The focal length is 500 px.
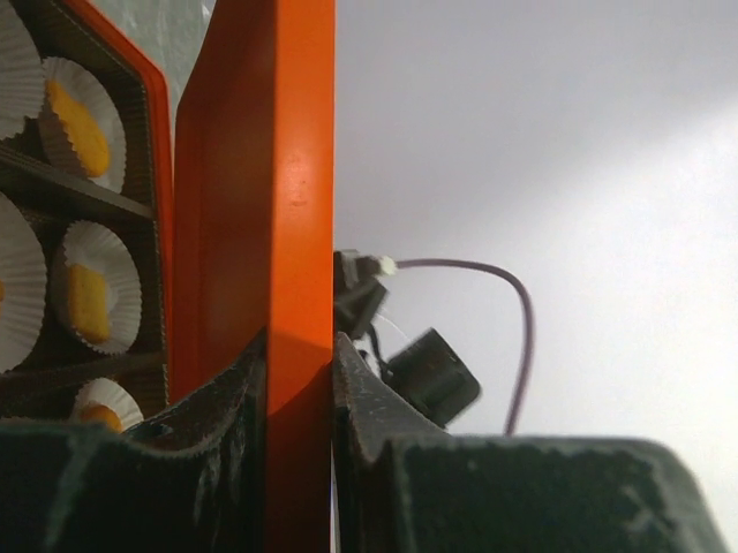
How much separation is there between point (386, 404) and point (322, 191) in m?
0.051

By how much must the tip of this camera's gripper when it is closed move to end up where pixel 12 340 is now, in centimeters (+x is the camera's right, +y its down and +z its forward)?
(-16.0, 1.4, 8.5)

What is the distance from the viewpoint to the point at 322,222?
113 mm

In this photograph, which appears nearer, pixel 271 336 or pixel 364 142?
pixel 271 336

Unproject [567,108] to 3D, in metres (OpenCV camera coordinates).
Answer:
(0.265, -0.225, 0.689)

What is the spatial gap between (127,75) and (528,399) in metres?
0.610

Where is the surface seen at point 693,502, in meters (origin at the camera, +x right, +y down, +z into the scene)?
(0.021, 0.015, 0.034)

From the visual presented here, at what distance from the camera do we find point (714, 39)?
68.3 cm

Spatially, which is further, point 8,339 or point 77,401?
point 77,401

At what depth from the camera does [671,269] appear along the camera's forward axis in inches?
27.03

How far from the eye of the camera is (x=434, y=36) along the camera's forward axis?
697mm

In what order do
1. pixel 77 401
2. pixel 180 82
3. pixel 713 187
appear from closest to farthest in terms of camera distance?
pixel 77 401, pixel 180 82, pixel 713 187

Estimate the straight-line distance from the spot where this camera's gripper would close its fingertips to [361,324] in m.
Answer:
0.215

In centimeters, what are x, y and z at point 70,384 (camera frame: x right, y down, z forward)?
(-17.8, 6.4, 28.1)

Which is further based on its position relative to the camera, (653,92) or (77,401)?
(653,92)

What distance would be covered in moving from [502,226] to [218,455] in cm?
66.8

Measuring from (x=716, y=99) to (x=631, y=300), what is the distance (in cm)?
28.2

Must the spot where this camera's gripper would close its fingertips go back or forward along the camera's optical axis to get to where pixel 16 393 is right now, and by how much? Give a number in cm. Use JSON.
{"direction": "forward", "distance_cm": 8.8}

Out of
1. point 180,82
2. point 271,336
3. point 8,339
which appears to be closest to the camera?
point 271,336

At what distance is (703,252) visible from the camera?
685mm

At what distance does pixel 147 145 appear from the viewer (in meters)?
0.353

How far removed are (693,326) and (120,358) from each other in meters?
0.696

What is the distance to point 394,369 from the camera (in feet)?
1.386

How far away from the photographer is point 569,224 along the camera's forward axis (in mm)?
690

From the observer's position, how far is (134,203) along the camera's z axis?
0.328 meters

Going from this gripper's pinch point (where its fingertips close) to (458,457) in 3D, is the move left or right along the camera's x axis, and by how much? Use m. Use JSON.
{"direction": "right", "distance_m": 0.025}

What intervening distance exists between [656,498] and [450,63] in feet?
2.416
